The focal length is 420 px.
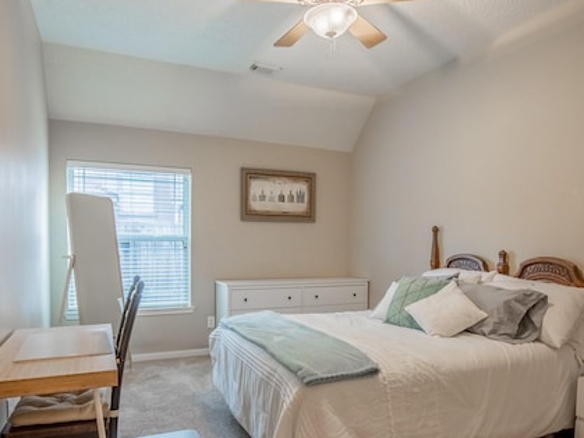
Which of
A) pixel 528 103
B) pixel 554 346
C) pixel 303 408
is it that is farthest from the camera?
pixel 528 103

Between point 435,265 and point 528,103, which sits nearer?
point 528,103

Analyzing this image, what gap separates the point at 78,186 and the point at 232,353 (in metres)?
2.42

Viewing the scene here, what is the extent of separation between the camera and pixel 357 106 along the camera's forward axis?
4.73m

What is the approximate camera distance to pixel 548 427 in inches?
93.6

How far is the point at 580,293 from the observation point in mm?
2548

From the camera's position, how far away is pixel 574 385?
8.10 ft

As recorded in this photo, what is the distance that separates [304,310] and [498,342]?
222 centimetres

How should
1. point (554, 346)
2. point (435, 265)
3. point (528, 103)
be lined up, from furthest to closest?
point (435, 265) > point (528, 103) > point (554, 346)

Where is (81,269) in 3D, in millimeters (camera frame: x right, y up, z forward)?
(-1493, -363, 2917)

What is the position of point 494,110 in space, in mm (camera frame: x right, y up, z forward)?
(1579, 838, 3404)

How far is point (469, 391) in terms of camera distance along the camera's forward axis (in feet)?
7.03

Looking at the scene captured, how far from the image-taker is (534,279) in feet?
9.75

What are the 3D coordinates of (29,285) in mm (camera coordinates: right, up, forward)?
(-1651, -419, 2576)

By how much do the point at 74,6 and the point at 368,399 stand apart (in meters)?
2.99

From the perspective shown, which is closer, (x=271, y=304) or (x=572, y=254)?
(x=572, y=254)

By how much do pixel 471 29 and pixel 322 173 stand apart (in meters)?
2.28

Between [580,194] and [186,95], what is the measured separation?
3304mm

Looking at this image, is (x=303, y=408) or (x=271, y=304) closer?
(x=303, y=408)

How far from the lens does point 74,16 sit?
116 inches

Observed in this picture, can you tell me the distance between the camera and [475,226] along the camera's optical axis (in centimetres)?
350

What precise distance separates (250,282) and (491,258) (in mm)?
2198

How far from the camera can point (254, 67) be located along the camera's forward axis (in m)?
3.80
